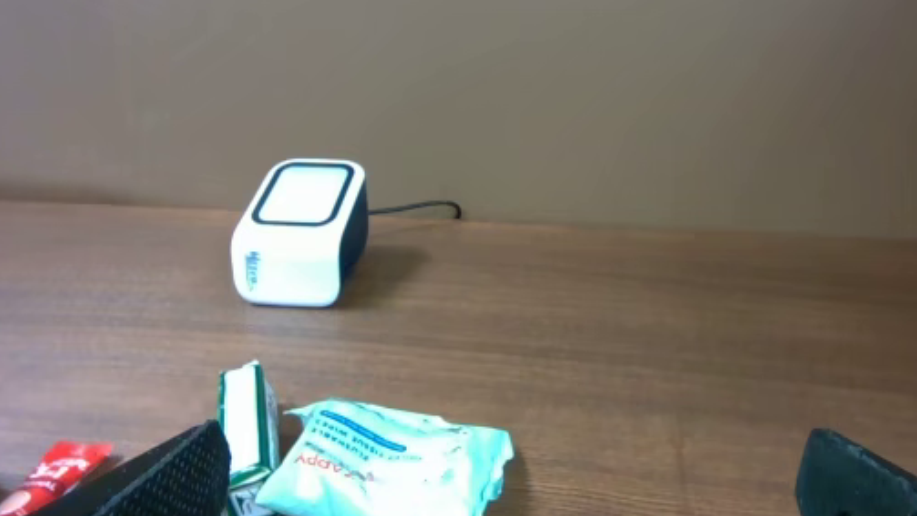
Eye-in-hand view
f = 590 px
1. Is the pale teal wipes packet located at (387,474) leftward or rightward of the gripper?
Left
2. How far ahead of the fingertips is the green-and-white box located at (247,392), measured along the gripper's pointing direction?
193 mm
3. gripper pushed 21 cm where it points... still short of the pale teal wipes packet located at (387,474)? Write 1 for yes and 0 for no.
0
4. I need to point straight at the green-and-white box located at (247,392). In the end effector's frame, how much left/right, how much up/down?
152 mm left; 146 mm down
